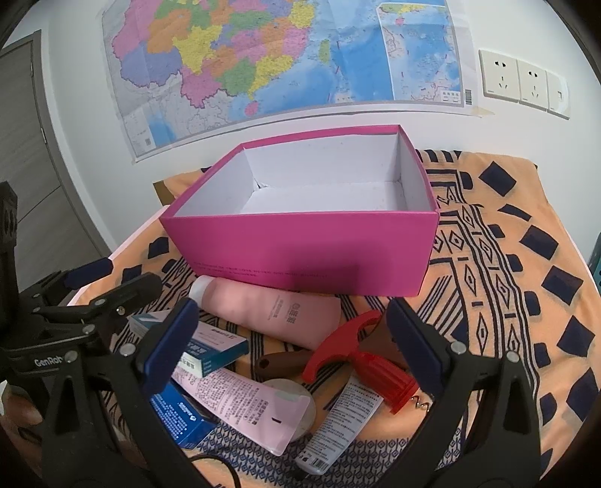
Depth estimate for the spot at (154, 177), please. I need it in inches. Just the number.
25.4
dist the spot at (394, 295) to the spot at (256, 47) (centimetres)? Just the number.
46.2
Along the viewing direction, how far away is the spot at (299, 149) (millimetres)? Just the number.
384
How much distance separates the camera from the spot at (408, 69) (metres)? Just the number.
0.271
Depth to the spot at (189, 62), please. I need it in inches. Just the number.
14.6
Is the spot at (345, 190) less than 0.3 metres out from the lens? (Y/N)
N.
